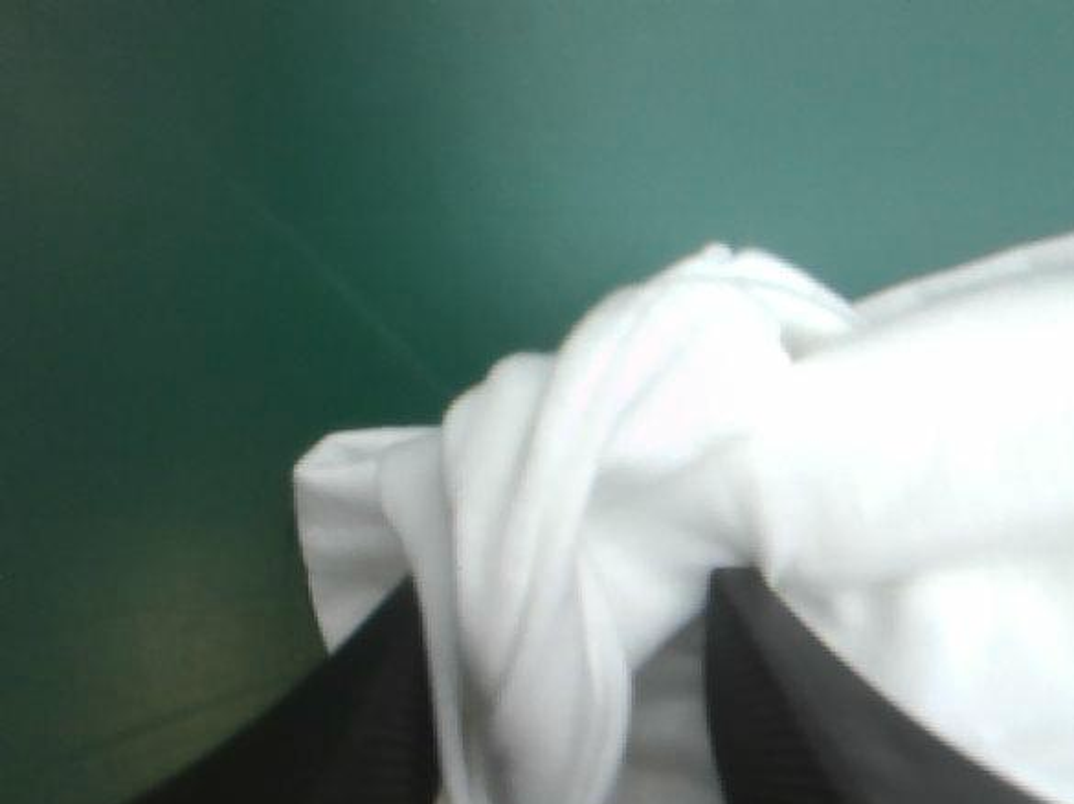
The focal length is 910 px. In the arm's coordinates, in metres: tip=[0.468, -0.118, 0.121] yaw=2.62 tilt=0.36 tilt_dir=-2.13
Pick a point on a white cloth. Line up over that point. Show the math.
White cloth: pixel (937, 459)
Spot straight below the gripper: (591, 633)
Error right in the picture ~ 0.046 m
Error up in the picture ~ 0.022 m
Picture right, in the arm's axes = (cos(yaw), sin(yaw)) = (cos(2.62), sin(2.62)) = (-0.867, 0.498)
Picture up, in the arm's axes = (-sin(yaw), cos(yaw)) = (-0.498, -0.867)
Move = error right * picture right + error up * picture up = 0.046 * (-0.867, 0.498) + 0.022 * (-0.498, -0.867) = (-0.051, 0.004) m
Goal = tip + move = (0.468, -0.118) + (-0.051, 0.004) = (0.417, -0.114) m
Distance to move = sqrt((-0.051)**2 + 0.004**2) = 0.051 m
Already lined up (within 0.02 m)? 0.051 >= 0.02, so no
